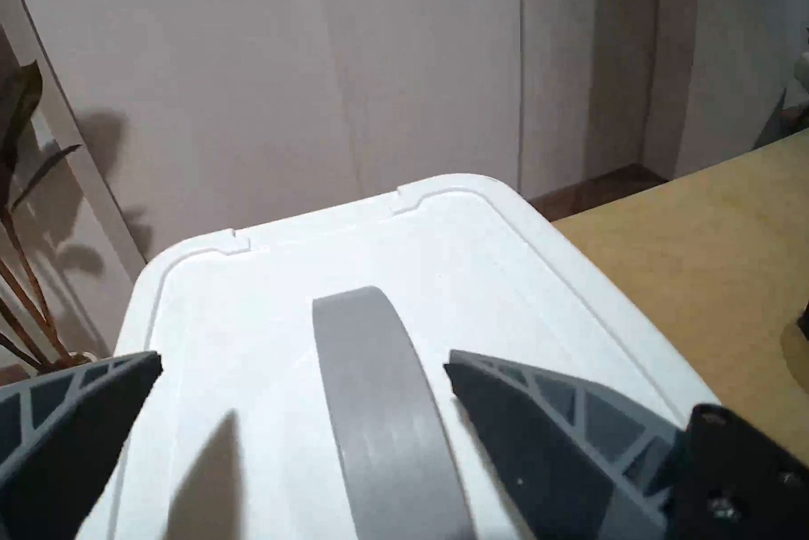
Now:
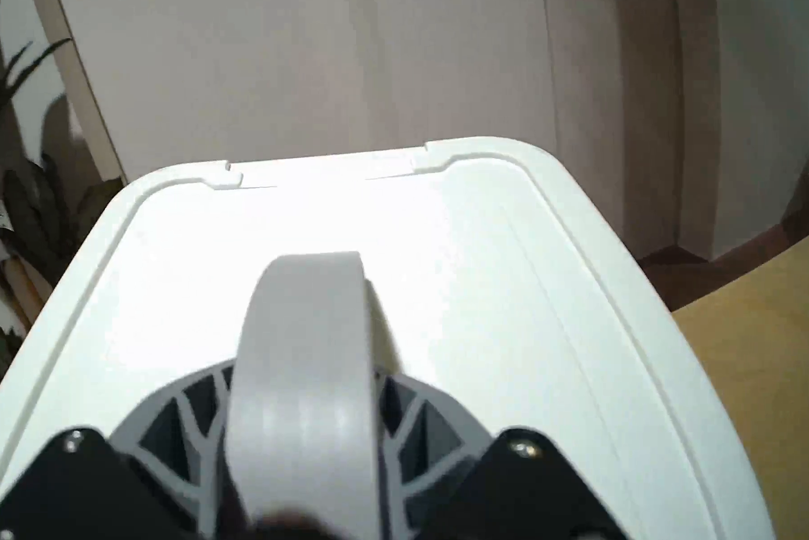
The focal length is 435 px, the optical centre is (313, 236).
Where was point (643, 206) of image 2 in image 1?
[608, 120]
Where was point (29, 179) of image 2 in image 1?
out of view
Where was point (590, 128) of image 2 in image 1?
[559, 32]
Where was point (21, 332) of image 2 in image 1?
out of view
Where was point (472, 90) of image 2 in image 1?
out of view
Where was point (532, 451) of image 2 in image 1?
on the gripper
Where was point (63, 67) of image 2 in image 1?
out of view
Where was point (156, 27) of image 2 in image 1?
out of view
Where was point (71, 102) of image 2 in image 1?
out of view
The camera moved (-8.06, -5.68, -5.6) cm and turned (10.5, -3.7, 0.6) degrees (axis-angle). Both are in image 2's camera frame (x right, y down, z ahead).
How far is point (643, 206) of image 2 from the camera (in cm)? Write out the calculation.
Match in image 1: (608, 120)
Lens distortion: too large to triangulate
Estimated depth ≈ 169.1 cm
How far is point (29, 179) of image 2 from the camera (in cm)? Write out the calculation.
Match in image 1: out of view, so can't triangulate
Estimated depth ≈ 104.1 cm
